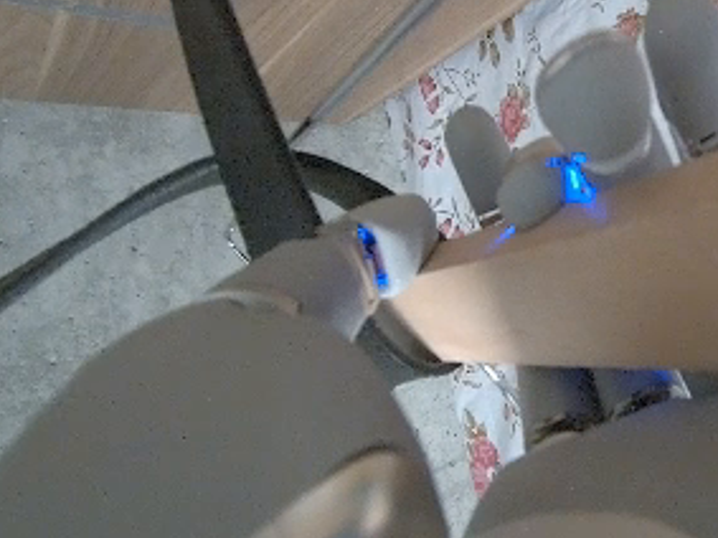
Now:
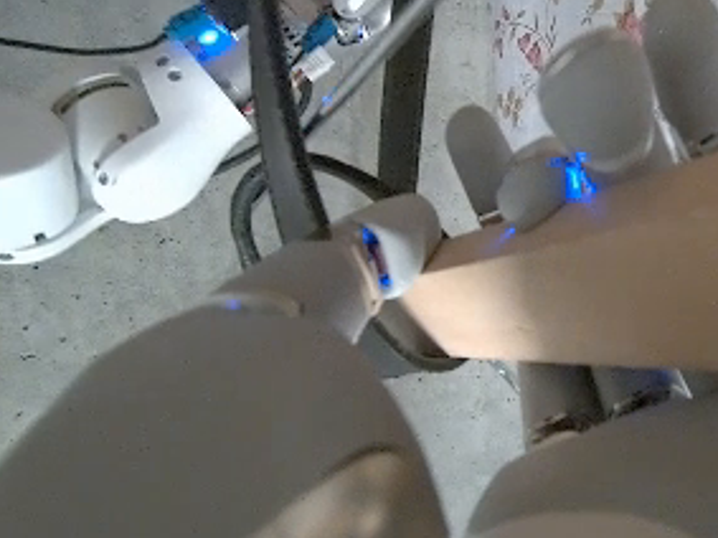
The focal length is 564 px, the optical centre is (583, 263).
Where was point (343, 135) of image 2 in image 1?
hidden
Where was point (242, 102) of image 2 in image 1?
hidden
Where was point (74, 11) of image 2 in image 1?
out of view
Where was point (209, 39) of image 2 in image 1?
hidden
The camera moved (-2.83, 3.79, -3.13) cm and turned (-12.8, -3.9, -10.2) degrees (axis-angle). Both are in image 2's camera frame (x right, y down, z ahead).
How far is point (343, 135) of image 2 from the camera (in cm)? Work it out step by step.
Same point in image 1: hidden, so can't triangulate
Depth ~ 78.7 cm
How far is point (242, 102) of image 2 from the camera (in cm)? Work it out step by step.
Same point in image 1: hidden, so can't triangulate
Depth ~ 39.4 cm
